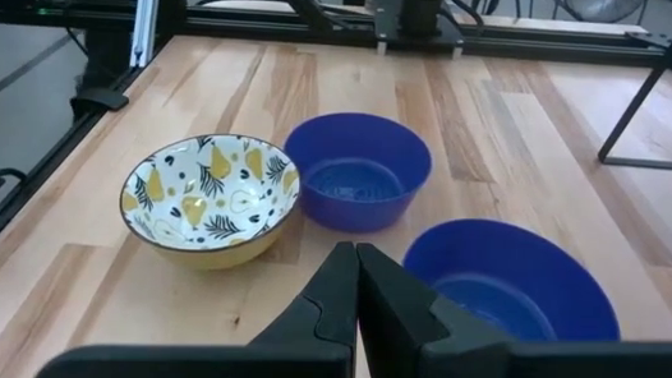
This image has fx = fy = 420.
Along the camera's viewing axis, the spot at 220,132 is 43 centimetres out.
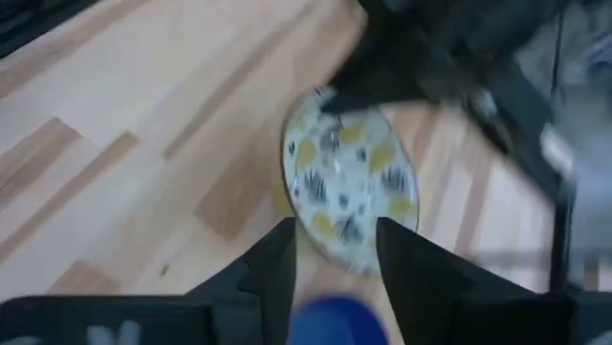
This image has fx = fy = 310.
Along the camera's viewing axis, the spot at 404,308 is 8 centimetres out.
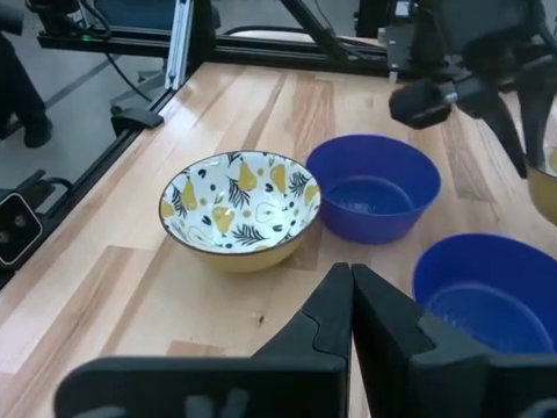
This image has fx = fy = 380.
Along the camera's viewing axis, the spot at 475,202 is 36 centimetres out.
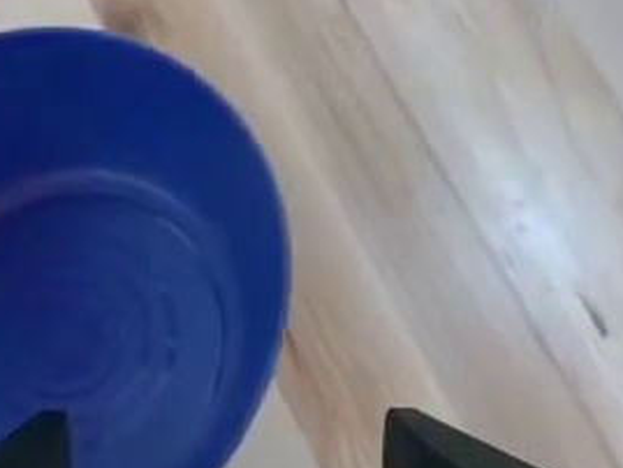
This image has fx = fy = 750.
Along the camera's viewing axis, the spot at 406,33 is 26 centimetres out.
